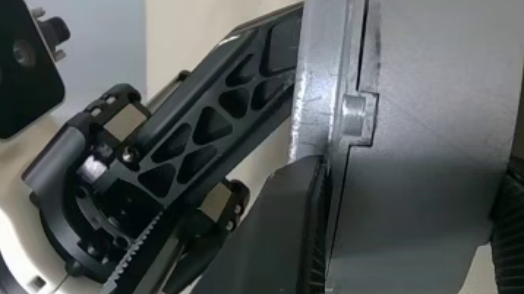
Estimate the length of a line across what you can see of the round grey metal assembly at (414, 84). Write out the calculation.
Actual span ~ 3.4 cm
Edge pixels: (297, 68), (519, 99)
Span in the image = sqrt((519 - 297)**2 + (99 - 68)**2) = 224 px
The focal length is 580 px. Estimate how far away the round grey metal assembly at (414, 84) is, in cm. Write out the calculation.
Depth = focal length * actual span / span in the image = 580 * 3.4 / 224 = 8.8 cm
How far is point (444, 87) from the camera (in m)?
0.08
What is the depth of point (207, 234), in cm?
16.7
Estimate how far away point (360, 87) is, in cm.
8.4
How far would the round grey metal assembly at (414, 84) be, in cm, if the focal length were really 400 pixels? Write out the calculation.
Depth = focal length * actual span / span in the image = 400 * 3.4 / 224 = 6.1 cm
